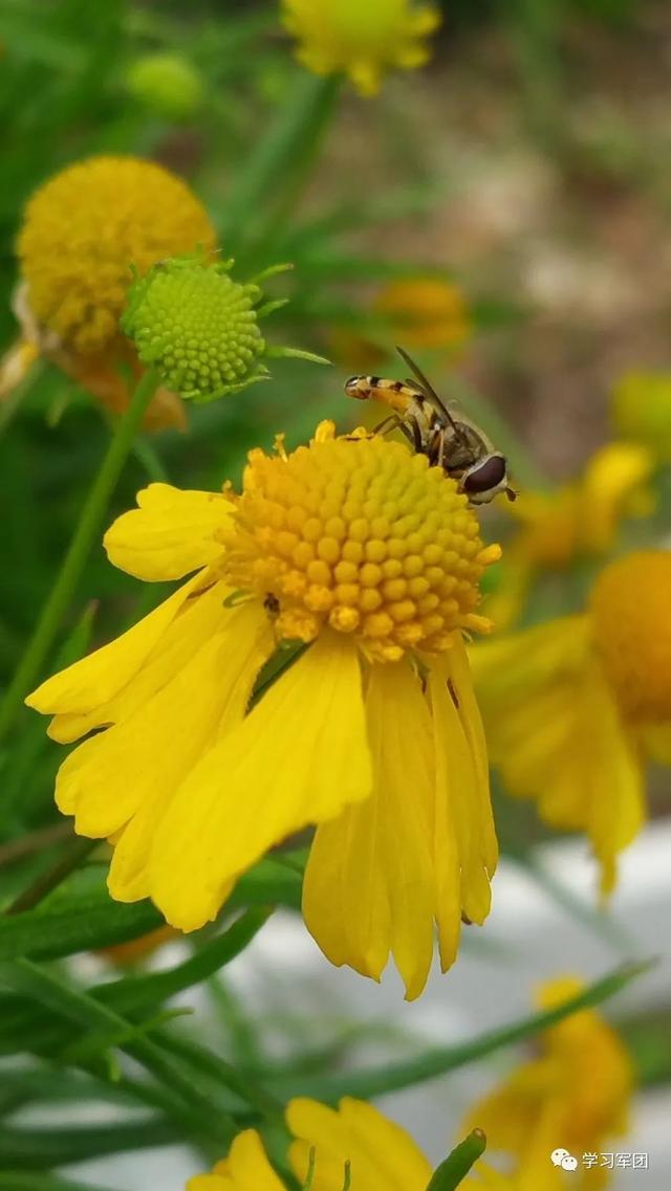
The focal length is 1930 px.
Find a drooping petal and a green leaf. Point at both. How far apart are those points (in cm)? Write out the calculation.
Drooping petal: at (382, 845), depth ≈ 8.5 cm
Green leaf: at (468, 1050), depth ≈ 10.6 cm
Difference across the image ≈ 1.5 cm
Depth difference = 10.6 - 8.5 = 2.1 cm
Total distance = sqrt(difference across the image^2 + depth difference^2) = sqrt(1.5^2 + 2.1^2) = 2.6 cm
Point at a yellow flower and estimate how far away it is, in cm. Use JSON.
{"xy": [319, 720], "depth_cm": 8.4}
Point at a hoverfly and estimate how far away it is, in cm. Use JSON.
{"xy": [437, 432], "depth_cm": 10.1}
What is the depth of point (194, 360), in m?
0.087
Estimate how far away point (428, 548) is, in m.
0.089
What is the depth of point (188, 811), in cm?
8.3
